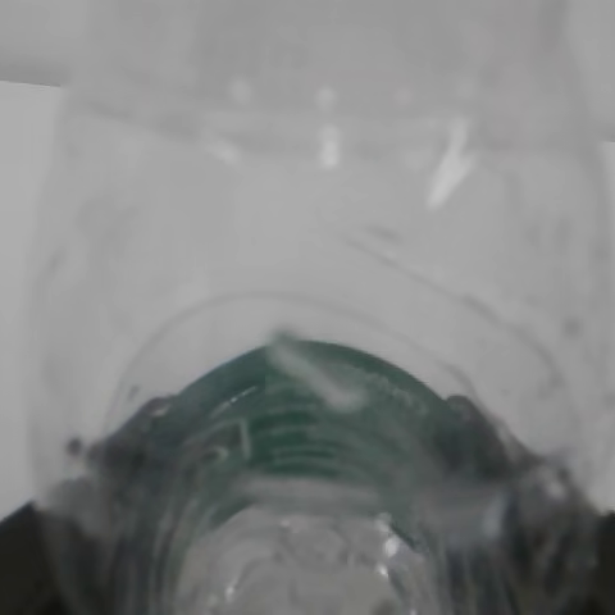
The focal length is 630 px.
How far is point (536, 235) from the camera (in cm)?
30.3
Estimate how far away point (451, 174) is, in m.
0.336
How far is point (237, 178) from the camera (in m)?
0.323
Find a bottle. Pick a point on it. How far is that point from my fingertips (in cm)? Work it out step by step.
Where the fingertips would meet: pixel (303, 417), depth ≈ 12.1 cm
Bottle: pixel (401, 314), depth ≈ 26.0 cm
Forward = object depth - fingertip depth = 26.0 - 12.1 = 13.9 cm
Right of the fingertips ≈ 4.0 cm
Down from the fingertips ≈ -1.3 cm
Total distance = sqrt(forward^2 + right^2 + down^2) = sqrt(13.9^2 + 4.0^2 + (-1.3)^2) = 14.5 cm
